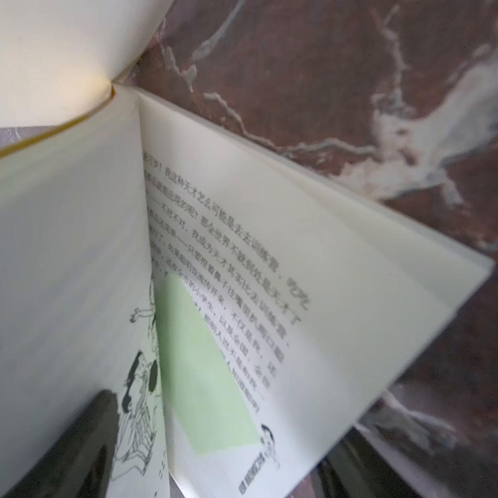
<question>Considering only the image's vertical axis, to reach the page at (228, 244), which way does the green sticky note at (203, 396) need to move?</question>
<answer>up</answer>
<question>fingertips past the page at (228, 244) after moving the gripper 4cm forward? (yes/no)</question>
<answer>yes</answer>
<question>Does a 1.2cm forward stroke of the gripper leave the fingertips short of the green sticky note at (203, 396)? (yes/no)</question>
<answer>yes</answer>
